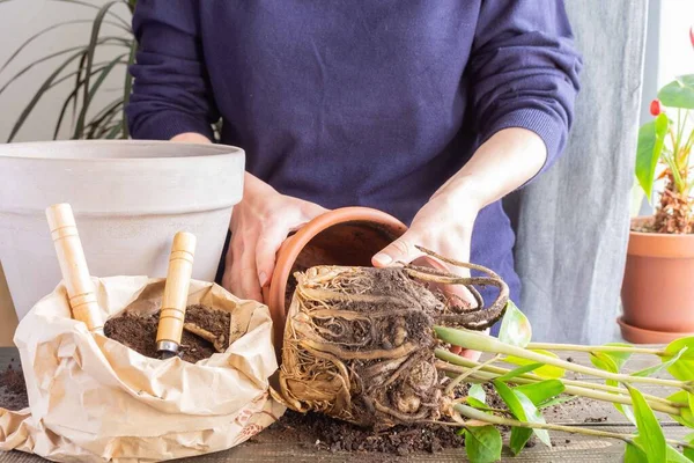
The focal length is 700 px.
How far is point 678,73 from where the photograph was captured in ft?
5.48

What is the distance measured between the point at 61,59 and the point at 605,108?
128 cm

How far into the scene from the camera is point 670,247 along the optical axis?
4.51 feet

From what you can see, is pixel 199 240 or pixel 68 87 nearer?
pixel 199 240

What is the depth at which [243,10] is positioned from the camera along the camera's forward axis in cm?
93

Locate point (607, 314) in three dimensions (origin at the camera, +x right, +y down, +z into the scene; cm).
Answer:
(48, 15, 129)

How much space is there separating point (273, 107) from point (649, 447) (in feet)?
2.13

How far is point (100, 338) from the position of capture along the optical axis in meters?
0.47

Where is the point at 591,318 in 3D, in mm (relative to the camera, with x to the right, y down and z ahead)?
(447, 159, 1274)

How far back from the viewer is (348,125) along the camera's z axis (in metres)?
0.95

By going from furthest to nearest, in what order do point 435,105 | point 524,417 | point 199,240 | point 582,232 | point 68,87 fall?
point 68,87 → point 582,232 → point 435,105 → point 199,240 → point 524,417

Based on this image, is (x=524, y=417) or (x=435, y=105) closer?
(x=524, y=417)

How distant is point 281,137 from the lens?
967mm

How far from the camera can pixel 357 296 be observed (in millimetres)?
516

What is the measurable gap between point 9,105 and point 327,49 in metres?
1.12

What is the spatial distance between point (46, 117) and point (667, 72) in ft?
5.03

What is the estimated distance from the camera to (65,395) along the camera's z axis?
0.47m

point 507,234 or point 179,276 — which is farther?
point 507,234

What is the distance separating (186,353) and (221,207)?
0.44ft

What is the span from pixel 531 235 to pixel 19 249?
918 millimetres

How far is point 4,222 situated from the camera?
576mm

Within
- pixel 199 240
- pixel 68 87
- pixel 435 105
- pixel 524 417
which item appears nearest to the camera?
pixel 524 417

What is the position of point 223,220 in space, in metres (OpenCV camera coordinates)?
(-0.11, -0.01, 0.64)
